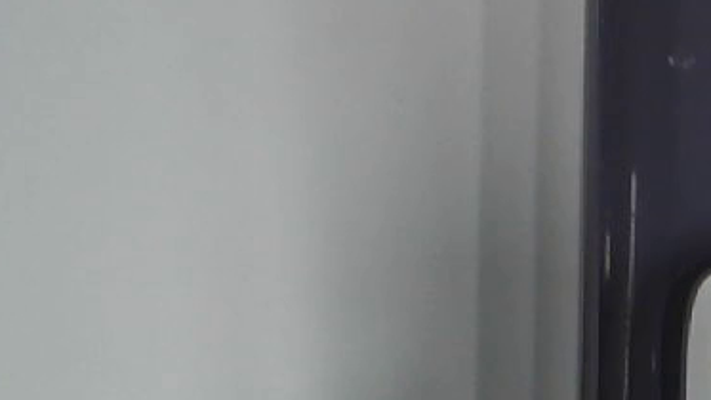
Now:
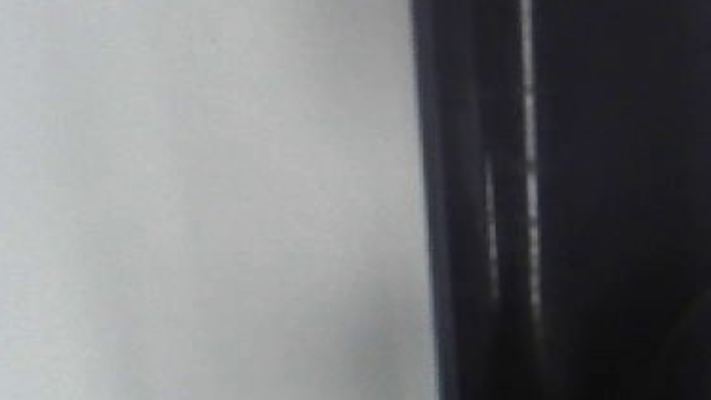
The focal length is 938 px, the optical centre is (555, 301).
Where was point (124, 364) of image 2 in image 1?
[360, 324]
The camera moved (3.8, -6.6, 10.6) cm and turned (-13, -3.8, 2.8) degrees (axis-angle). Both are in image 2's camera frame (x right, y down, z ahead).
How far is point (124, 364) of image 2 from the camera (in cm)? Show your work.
Same point in image 1: (360, 324)
Lens distortion: small
Corrected for the turn = (360, 324) rotated by (13, 3.8, -2.8) degrees = (417, 118)
Parallax in x = 417 - 124 = 293 px
Pixels from centre = 417 - 555 = -138 px
Depth = (focal length · move right - pixels from centre · move ahead) / parallax = (938 · 3.8 - (-138) · 10.6) / 293 = (3564.4 - (-1462.8)) / 293 = 5027.2 / 293 = 17.2 cm
